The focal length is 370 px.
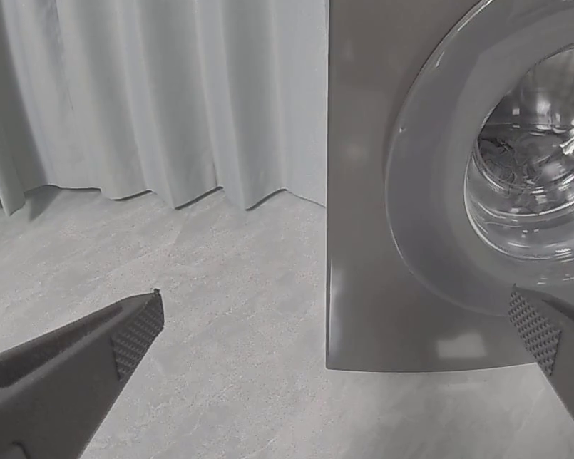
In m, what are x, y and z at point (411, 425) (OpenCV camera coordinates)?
(0.201, 0.347, 0.614)

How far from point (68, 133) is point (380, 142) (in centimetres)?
96.7

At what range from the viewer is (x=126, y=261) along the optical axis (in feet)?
3.094

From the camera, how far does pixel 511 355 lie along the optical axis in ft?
2.030

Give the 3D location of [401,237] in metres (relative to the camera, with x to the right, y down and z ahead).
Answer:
(0.127, 0.013, 0.413)

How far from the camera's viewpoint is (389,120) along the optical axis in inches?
13.80

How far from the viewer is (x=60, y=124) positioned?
3.141 feet

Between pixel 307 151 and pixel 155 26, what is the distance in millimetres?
496

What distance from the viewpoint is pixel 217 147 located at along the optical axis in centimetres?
99.9

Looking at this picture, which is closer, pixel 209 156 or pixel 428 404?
pixel 428 404

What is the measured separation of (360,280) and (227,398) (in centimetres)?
35.8

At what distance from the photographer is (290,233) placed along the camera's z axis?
3.289 ft

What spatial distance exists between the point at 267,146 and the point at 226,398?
613mm

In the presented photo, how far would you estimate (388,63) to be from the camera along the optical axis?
311mm

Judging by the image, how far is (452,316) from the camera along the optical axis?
1.791 ft

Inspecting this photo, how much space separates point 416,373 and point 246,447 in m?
0.324

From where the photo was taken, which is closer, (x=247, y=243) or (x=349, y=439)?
(x=349, y=439)

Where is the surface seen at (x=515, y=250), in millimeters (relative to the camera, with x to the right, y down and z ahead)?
(304, 44, 460)

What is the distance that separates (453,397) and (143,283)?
69.7 cm

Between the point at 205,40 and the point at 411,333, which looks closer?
the point at 411,333

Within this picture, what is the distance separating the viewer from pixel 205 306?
2.759 ft

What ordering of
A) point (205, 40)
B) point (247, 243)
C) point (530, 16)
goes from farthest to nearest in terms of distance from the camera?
1. point (247, 243)
2. point (205, 40)
3. point (530, 16)

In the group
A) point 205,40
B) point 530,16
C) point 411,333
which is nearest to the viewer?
point 530,16
